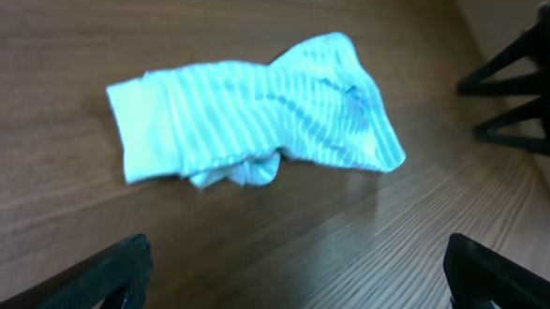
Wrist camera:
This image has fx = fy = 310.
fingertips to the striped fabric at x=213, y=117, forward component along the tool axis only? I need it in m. 0.123
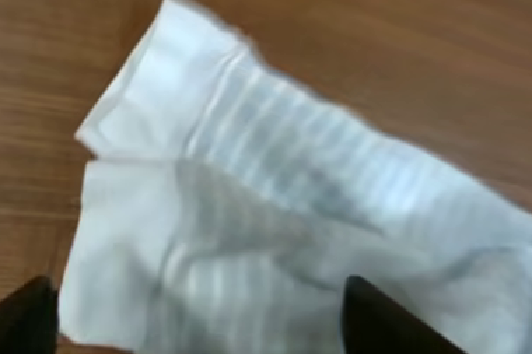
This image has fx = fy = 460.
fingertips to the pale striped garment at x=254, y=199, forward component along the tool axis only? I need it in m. 0.089
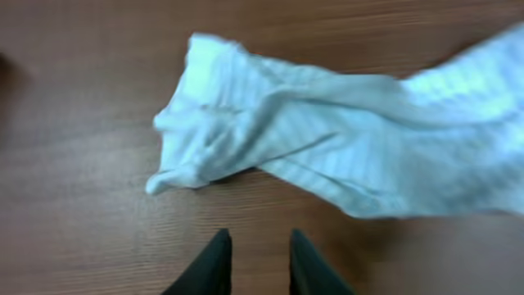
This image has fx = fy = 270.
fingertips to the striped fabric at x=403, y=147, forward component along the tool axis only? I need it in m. 0.094
